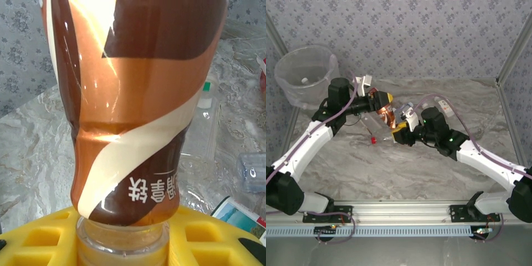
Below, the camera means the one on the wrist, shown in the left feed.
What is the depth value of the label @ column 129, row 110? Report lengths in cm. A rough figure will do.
It's 6cm away.
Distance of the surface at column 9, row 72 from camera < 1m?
Yes
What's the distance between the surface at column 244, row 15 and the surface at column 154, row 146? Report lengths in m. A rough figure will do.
They're about 0.66m apart.
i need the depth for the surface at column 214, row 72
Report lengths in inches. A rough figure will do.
19in.
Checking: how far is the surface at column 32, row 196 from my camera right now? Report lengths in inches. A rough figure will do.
It's about 15in away.
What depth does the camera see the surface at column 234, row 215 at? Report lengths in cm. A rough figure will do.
25cm, roughly.
